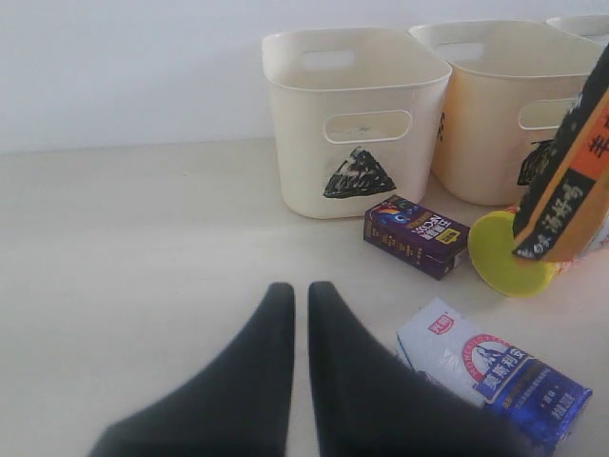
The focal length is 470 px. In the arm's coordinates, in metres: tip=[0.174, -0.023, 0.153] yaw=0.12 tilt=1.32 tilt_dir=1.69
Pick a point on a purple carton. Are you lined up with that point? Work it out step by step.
Purple carton: at (422, 237)
Going straight down, the gripper lands: below the picture
Gap right in the picture ≈ 0.100 m
Gap up in the picture ≈ 0.233 m
Picture right, in the arm's axes = (cos(yaw), sin(yaw)) = (cos(0.12), sin(0.12)) = (0.993, 0.120)
Picture up, in the arm's axes = (-sin(yaw), cos(yaw)) = (-0.120, 0.993)
Move = gap right × picture right + gap up × picture up = 0.100 × (0.993, 0.120) + 0.233 × (-0.120, 0.993) = (0.071, 0.243) m
Target = tip + move = (0.174, -0.023) + (0.071, 0.243) = (0.245, 0.220) m
Distance to move = √(0.071² + 0.243²) = 0.253 m
Lined up (within 0.02 m)? 0.253 ≥ 0.02, so no
